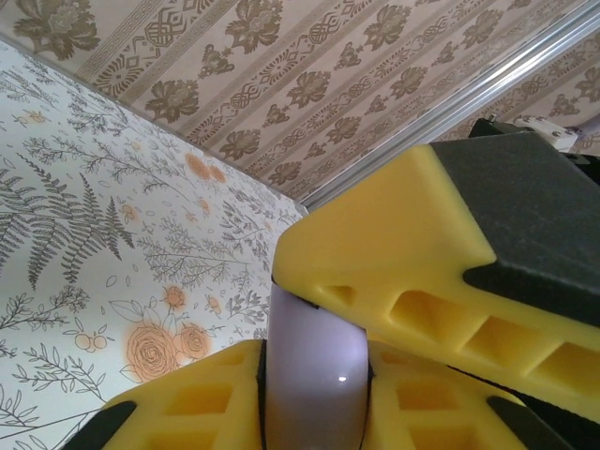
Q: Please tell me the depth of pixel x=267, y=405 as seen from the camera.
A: 0.073 metres
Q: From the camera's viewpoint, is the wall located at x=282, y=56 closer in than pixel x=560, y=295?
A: no
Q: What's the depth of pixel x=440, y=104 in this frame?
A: 0.722 metres
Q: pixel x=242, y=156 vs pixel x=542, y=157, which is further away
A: pixel x=242, y=156
